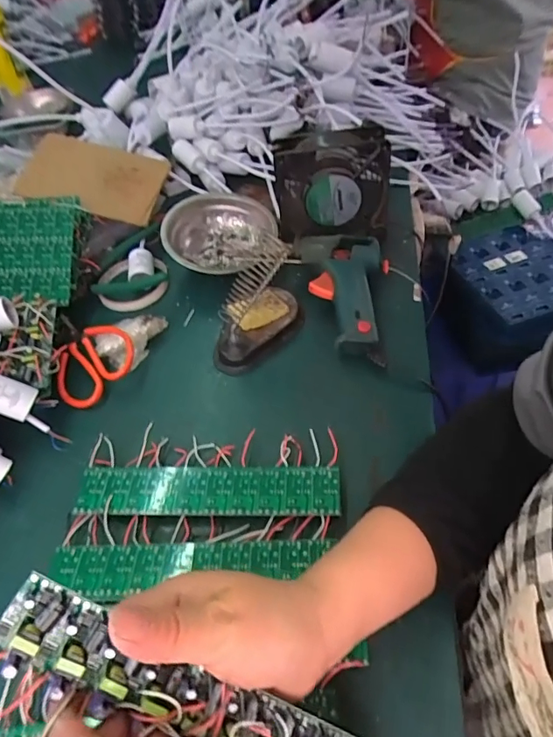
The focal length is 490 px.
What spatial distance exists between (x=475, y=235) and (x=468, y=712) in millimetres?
786

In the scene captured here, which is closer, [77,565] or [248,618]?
[248,618]

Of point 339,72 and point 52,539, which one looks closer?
point 52,539

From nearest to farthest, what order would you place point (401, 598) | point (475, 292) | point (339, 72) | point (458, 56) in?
point (401, 598) < point (339, 72) < point (475, 292) < point (458, 56)

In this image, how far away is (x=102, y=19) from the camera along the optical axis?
1245mm

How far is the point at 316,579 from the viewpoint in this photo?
0.874ft

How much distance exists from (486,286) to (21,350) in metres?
0.667

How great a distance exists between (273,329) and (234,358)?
1.91 inches

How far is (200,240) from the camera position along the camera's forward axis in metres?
0.591

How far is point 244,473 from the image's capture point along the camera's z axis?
0.386m

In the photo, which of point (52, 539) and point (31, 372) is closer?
point (52, 539)

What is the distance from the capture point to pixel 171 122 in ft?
2.275

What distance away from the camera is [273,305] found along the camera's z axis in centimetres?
51.1

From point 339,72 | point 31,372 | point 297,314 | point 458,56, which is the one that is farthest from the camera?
point 458,56

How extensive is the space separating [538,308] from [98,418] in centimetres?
63.7

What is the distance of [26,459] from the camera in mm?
418

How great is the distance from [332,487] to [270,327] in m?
0.183

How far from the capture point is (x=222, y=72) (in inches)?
28.64

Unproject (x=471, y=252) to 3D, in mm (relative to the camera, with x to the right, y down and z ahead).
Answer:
(329, -196, 833)

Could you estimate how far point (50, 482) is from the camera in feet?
1.343

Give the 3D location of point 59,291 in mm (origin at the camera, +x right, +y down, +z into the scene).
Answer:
(-229, -81, 522)

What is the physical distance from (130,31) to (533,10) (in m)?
0.967

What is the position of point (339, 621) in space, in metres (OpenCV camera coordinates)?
(0.033, 0.130, 0.253)
